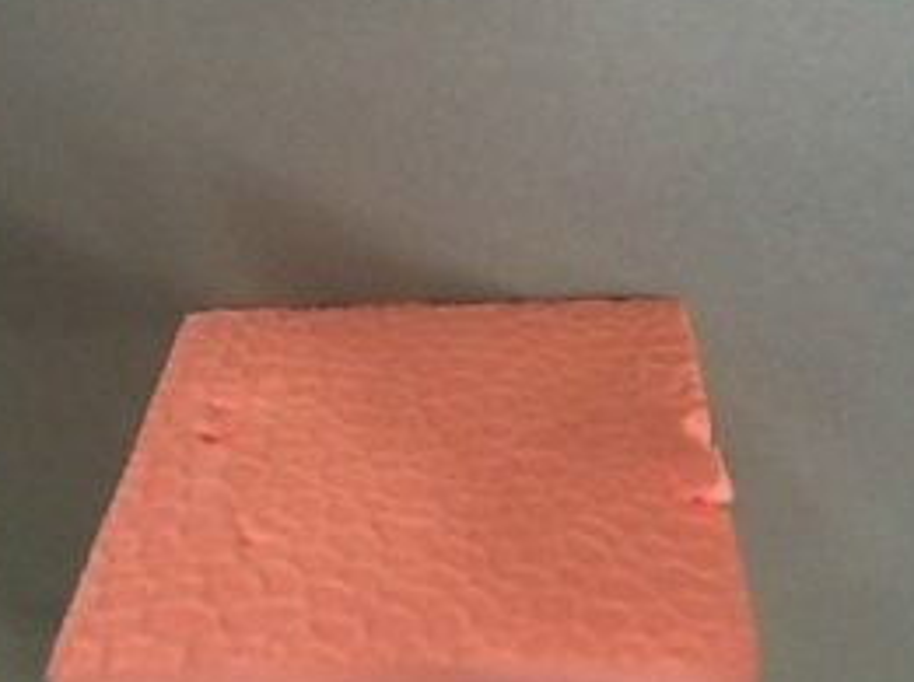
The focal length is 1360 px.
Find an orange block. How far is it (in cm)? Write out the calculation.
Position in the image: (407, 662)
Edge pixels: (50, 669), (754, 669)
Span in pixels = 754 - 50 = 704 px
Real span ≈ 5.7 cm
Depth = focal length × real span / span in pixels = 1360 × 5.7 / 704 = 11.0 cm
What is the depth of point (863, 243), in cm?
15.8
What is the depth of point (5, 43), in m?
0.147
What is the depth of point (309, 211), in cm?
15.5
